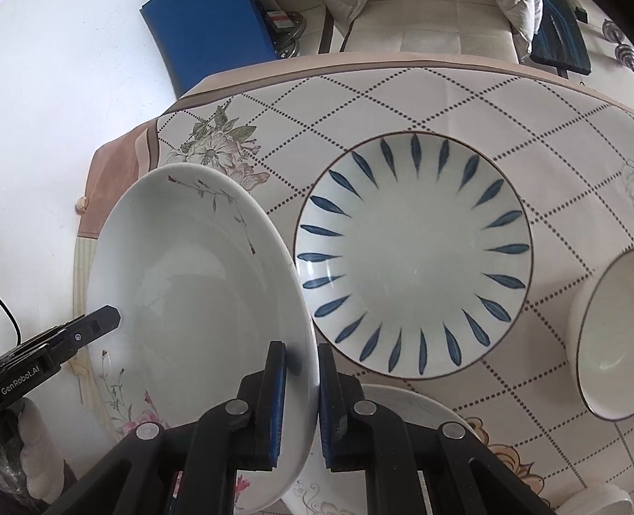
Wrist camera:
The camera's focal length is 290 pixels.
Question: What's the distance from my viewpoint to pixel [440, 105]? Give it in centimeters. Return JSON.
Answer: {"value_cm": 21.1}

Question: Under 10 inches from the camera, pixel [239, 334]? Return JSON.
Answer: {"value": true}

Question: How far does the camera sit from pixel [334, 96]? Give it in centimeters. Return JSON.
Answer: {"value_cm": 25.6}

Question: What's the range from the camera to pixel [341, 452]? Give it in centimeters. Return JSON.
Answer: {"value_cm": 6.2}

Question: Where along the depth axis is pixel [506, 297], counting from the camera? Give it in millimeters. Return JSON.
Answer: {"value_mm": 171}

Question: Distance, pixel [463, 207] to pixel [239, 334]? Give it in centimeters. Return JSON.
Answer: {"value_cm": 18.1}

